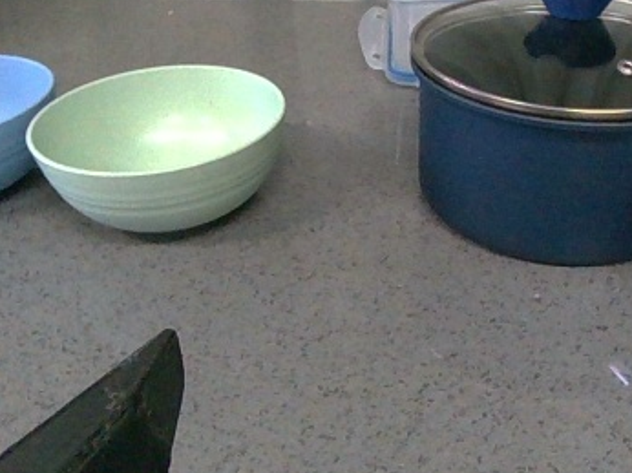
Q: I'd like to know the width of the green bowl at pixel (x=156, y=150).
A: 12.3 cm.
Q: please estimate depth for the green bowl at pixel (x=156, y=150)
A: 44.0 cm.
